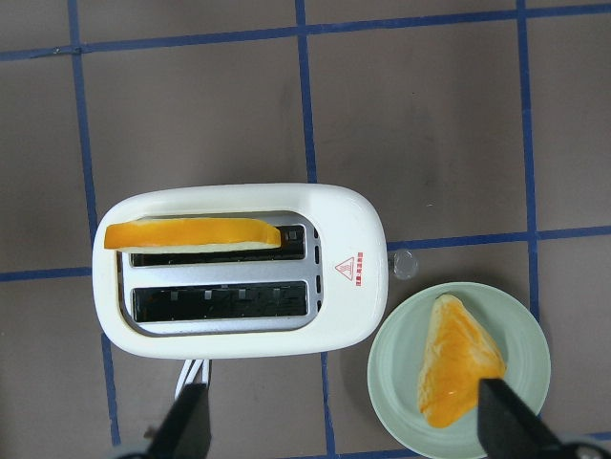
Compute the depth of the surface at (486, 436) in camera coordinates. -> 0.139 metres.
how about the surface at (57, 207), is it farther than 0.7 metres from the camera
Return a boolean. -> False
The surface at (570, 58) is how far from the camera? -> 0.480 metres.
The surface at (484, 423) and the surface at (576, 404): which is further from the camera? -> The surface at (576, 404).
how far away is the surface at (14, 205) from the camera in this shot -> 0.489 metres.
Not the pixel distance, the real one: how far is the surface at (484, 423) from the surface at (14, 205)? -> 0.523 metres.
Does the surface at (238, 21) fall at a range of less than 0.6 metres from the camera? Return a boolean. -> True
